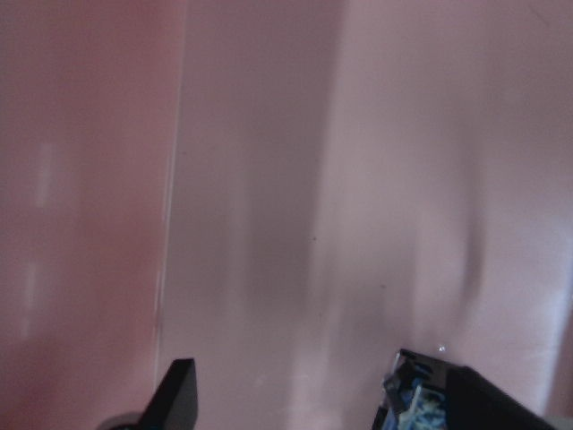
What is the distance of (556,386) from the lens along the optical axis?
157mm

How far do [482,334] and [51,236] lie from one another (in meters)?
0.170

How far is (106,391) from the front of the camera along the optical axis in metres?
0.168

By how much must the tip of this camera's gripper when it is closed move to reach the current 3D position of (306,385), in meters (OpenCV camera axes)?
(-0.005, 0.009, 0.004)

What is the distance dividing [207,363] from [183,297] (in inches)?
1.10

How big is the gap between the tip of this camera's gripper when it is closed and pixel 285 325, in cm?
2.0

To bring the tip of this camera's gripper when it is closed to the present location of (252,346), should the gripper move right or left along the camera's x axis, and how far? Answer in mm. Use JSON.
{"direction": "left", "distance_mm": 26}

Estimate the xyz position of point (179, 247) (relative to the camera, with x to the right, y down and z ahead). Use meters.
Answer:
(-0.042, 0.012, 0.162)

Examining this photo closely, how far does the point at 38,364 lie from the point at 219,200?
0.321ft

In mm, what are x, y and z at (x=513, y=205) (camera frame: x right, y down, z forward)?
(83, -4, 153)

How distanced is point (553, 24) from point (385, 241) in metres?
0.097

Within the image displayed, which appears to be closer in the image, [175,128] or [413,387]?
[413,387]

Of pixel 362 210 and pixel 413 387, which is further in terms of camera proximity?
pixel 362 210

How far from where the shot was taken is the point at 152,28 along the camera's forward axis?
155 millimetres

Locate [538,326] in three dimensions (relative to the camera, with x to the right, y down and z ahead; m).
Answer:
(0.094, 0.041, 0.155)

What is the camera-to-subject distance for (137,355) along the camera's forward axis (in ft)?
0.545

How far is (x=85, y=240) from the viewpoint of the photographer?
0.162 metres

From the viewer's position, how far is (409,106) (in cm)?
15.2

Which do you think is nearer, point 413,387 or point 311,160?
point 413,387

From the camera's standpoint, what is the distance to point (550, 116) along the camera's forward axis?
14.9 centimetres

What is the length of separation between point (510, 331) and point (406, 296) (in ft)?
0.135

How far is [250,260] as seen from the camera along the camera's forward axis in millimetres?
161

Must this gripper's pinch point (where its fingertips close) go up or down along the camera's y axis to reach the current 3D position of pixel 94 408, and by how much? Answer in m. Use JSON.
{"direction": "down", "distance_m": 0.020}

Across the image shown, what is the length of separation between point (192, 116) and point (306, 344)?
9.8 centimetres

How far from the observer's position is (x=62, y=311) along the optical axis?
0.164m
